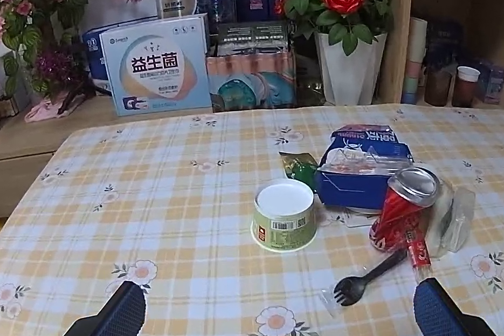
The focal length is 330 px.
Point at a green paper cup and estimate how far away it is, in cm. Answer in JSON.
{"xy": [284, 217], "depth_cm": 37.4}
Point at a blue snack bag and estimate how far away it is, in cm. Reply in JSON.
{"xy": [361, 167], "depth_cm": 44.0}
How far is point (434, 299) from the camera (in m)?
0.095
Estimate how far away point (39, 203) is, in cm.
47.8
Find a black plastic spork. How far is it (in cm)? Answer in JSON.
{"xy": [367, 278], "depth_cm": 34.5}
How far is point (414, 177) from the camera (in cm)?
34.4
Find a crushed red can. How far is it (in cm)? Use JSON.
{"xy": [402, 205], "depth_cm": 32.4}
